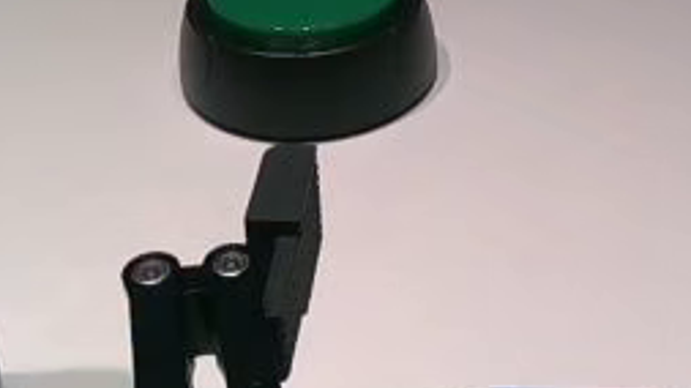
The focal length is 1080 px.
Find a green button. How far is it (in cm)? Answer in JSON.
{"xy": [309, 39], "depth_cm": 33.3}
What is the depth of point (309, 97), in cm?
33.5
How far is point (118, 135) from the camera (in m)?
0.355
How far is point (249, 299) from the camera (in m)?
0.139
